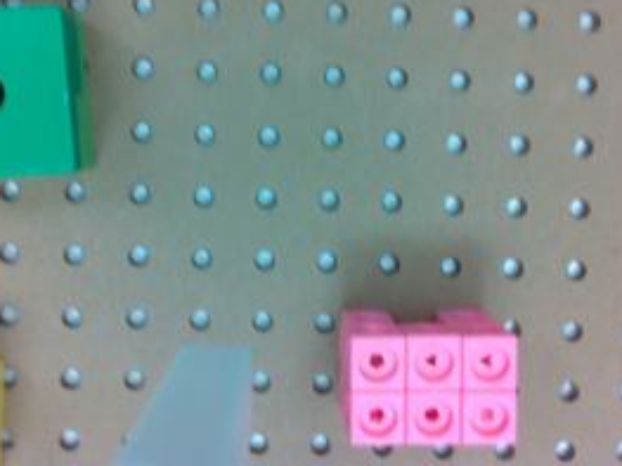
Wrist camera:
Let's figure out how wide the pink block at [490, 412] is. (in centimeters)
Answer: 1.9
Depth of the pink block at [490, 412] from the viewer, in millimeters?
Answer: 261
